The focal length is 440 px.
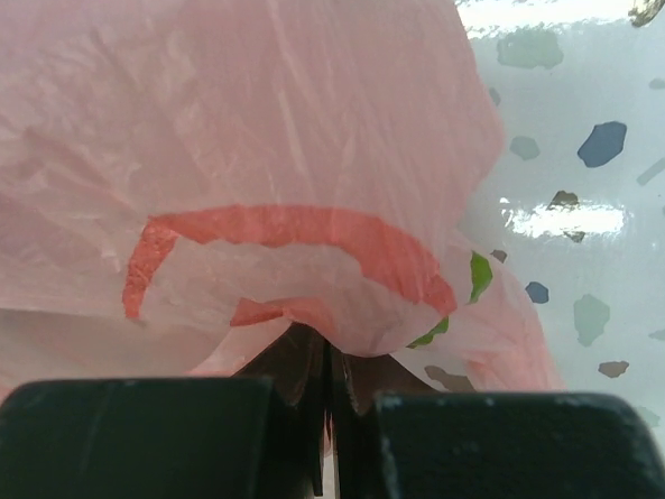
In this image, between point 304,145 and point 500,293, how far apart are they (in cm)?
9.3

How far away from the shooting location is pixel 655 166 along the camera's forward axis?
14.3cm

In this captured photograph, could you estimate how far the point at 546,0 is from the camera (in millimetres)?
136

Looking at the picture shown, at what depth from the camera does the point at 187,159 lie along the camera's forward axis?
181mm

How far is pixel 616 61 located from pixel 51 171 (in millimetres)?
220

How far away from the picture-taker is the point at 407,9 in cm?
15.0

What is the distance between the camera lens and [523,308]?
170mm

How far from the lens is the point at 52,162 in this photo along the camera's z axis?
0.624 ft

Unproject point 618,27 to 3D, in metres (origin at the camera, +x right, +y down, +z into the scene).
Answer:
(0.087, -0.068, 0.133)

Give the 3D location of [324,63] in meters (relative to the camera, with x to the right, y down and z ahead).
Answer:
(-0.003, -0.067, 0.160)

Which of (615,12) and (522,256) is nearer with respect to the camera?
(615,12)

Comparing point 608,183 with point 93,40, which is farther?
point 93,40

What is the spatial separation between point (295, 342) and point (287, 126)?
96mm

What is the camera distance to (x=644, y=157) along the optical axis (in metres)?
0.143

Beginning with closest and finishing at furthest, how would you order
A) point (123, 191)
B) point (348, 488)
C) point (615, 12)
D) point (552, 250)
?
1. point (348, 488)
2. point (615, 12)
3. point (552, 250)
4. point (123, 191)

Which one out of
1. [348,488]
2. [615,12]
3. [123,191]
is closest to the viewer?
[348,488]

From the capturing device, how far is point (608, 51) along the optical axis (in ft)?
0.446

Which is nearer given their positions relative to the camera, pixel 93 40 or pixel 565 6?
pixel 565 6

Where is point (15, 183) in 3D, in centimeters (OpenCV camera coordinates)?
(-13.9, -2.9, 19.2)

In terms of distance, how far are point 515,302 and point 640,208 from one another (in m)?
0.053

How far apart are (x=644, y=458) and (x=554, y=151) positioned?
0.139 metres

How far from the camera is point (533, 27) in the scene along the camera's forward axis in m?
0.139

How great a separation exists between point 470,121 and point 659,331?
0.104m
